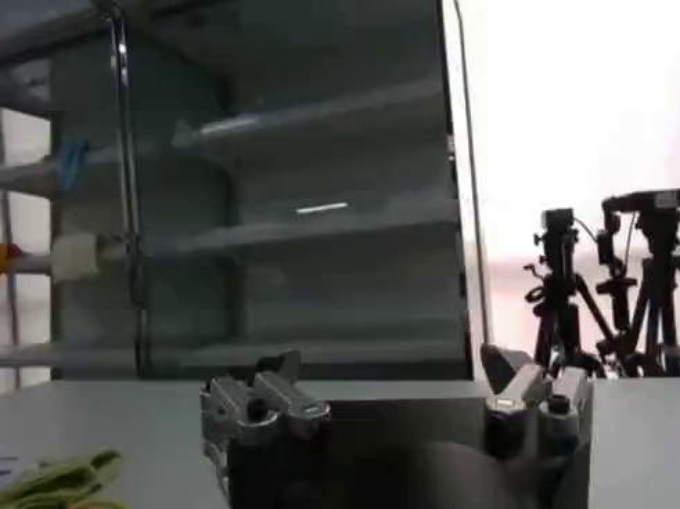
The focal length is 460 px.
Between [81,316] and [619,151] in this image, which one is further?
[81,316]

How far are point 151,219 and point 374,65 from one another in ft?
3.053

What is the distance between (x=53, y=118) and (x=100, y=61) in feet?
2.126

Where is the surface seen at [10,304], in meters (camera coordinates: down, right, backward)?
(0.274, -1.764, -2.615)

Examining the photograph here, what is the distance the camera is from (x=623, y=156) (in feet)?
4.971

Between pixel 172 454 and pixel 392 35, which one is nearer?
pixel 172 454

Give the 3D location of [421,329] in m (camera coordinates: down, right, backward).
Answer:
(0.233, 0.254, -1.399)

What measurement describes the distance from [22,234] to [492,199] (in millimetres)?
2420

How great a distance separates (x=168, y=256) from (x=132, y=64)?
0.595m

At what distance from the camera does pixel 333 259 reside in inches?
65.81

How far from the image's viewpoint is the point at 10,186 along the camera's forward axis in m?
1.929

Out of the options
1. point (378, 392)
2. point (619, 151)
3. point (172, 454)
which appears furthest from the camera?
point (619, 151)

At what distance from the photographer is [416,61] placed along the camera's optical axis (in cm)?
161.1

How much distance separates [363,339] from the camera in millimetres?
1363

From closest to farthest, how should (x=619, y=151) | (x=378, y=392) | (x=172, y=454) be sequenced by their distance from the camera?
(x=172, y=454)
(x=378, y=392)
(x=619, y=151)

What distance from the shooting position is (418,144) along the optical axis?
5.191 feet

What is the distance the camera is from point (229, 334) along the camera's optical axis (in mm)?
1754

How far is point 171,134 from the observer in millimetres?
1574

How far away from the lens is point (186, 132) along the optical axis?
1.567 metres

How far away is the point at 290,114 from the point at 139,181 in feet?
1.636

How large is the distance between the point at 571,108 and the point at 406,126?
2.023ft

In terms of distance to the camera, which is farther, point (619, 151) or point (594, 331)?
point (619, 151)

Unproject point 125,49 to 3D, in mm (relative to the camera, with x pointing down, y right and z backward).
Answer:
(-619, -643, -1451)
